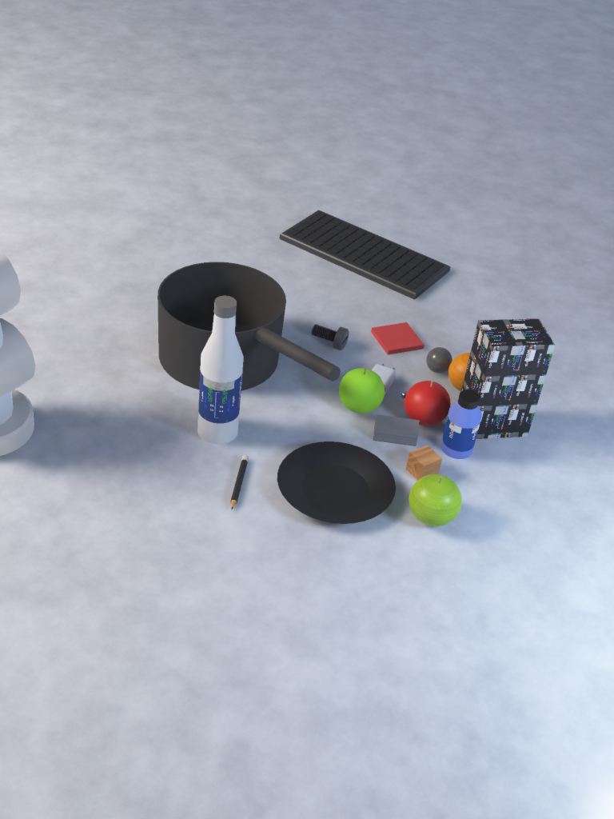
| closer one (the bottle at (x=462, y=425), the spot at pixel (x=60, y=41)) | the bottle at (x=462, y=425) |
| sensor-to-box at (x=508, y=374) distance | 1.58 m |
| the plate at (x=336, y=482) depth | 1.54 m |
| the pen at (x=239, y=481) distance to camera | 1.51 m |
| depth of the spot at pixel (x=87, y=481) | 1.50 m |
